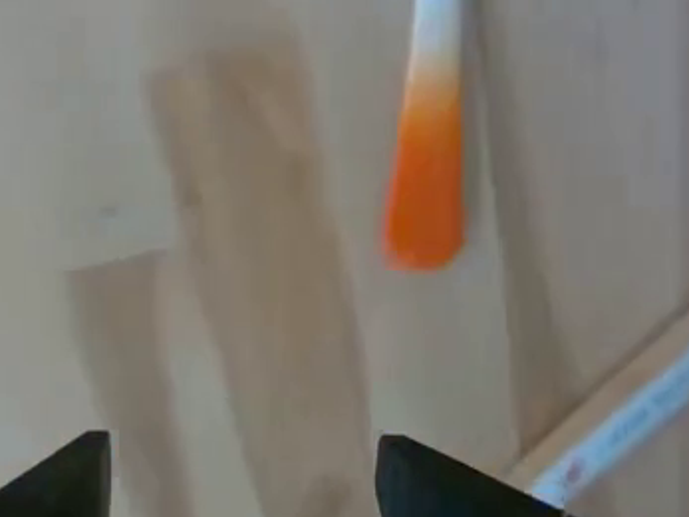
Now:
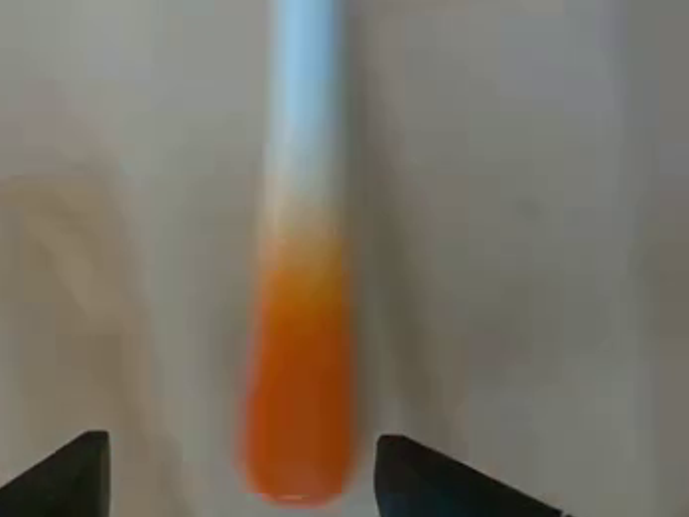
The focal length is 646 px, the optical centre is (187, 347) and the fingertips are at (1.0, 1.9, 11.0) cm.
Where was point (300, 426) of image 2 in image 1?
[427, 213]
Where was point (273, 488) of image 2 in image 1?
[407, 256]
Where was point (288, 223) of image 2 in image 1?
[421, 75]
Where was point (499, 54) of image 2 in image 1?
out of view
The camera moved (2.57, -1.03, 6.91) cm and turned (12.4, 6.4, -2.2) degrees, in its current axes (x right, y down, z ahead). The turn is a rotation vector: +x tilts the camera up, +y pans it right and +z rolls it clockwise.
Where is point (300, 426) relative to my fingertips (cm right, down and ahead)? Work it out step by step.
Match in image 1: (427, 213)
Lens distortion: small
With the camera's turn undone = (427, 213) rotated by (-12.4, -6.4, 2.2) degrees = (346, 364)
Parallax in y = 364 - 426 = -62 px
Pixels from centre = 364 - 347 = 17 px
Depth = (focal length · move down - pixels from centre · move ahead) / parallax = (646 · (-1.03) - 17 · 6.91) / (-62) = (-665.38 - 117.47) / (-62) = -782.85 / (-62) = 12.6 cm
Right of the camera = (x - centre x) · depth / focal length = (300 - 187) · 12.6 / 646 = 2.2 cm
Down from the camera = (y - centre y) · depth / focal length = (426 - 347) · 12.6 / 646 = 1.5 cm
From the fingertips = (right, down, depth) - fingertips = (2.2, 1.5, 12.6) - (1.0, 1.9, 11.0) = (1.2, -0.4, 1.6) cm
Between the fingers? no
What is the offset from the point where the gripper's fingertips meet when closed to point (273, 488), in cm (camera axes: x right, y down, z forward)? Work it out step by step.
Match in image 1: (407, 256)
Lens distortion: small
With the camera's turn undone = (407, 256) rotated by (-12.4, -6.4, 2.2) degrees = (328, 404)
Parallax in y = 404 - 488 = -84 px
Pixels from centre = 404 - 347 = 57 px
Depth = (focal length · move down - pixels from centre · move ahead) / parallax = (646 · (-1.03) - 57 · 6.91) / (-84) = (-665.38 - 393.87) / (-84) = -1059.25 / (-84) = 12.6 cm
Right of the camera = (x - centre x) · depth / focal length = (273 - 187) · 12.6 / 646 = 1.7 cm
Down from the camera = (y - centre y) · depth / focal length = (488 - 347) · 12.6 / 646 = 2.8 cm
From the fingertips = (right, down, depth) - fingertips = (1.7, 2.8, 12.6) - (1.0, 1.9, 11.0) = (0.7, 0.9, 1.6) cm
Between the fingers? maybe
